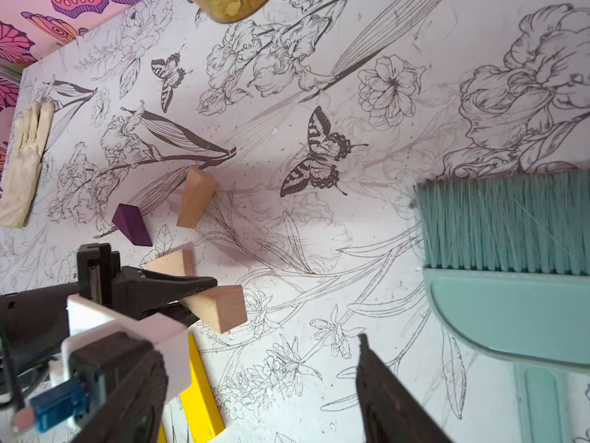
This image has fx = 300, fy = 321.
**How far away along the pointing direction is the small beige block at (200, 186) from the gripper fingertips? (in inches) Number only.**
9.2

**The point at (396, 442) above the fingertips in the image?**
no

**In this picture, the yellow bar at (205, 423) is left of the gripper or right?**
left

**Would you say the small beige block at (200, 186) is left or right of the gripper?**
left

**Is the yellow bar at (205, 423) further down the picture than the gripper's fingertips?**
yes

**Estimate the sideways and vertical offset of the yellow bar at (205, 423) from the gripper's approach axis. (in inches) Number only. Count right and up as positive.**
(-2.1, -8.6)

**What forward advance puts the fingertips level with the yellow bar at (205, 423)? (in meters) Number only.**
0.102

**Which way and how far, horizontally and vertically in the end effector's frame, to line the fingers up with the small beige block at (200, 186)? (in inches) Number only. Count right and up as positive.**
(-2.6, -1.8)

